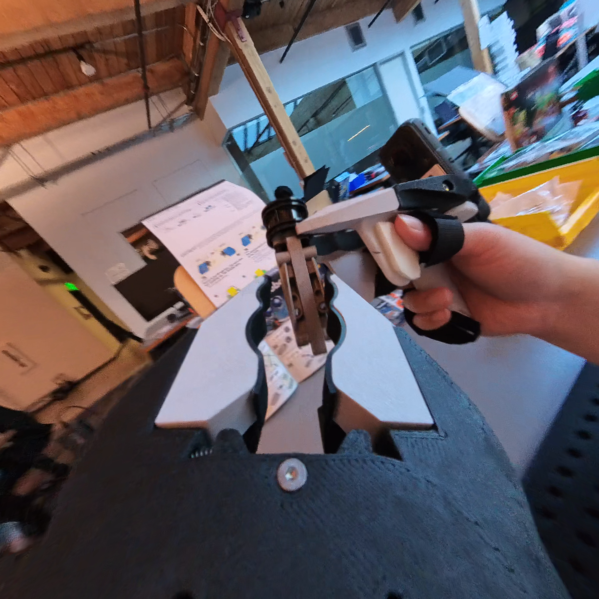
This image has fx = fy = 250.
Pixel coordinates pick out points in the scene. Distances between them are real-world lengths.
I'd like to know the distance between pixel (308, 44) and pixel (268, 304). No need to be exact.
roughly 617 cm

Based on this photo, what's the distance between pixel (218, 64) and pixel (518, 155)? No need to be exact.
roughly 406 cm

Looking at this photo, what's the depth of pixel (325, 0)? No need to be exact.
roughly 405 cm

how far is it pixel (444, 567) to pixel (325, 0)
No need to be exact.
roughly 632 cm

